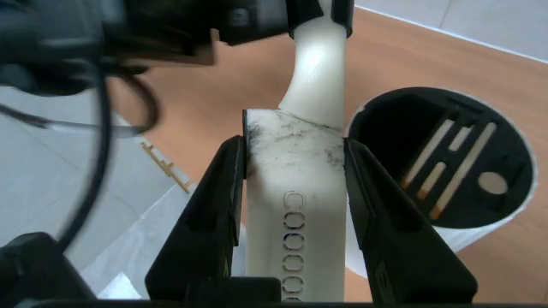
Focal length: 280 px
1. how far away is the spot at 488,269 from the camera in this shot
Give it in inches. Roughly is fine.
Depth: 13 inches.
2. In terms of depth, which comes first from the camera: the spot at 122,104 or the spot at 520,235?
Closer: the spot at 520,235
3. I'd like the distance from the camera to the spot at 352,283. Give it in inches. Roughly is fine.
Around 13 inches.
